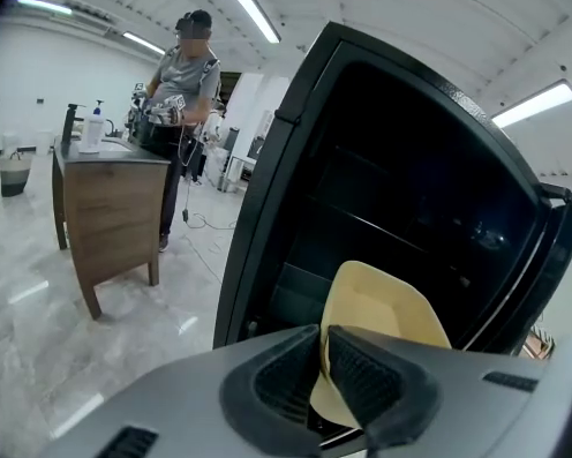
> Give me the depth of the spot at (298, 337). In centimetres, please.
Looks like 8.9 centimetres.
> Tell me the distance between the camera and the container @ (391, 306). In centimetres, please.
16.4 centimetres, roughly.
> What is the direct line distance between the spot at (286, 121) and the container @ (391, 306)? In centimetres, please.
I get 21.9 centimetres.
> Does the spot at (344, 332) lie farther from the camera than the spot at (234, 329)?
No
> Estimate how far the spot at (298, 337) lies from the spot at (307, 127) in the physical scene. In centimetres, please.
About 15.7 centimetres apart.
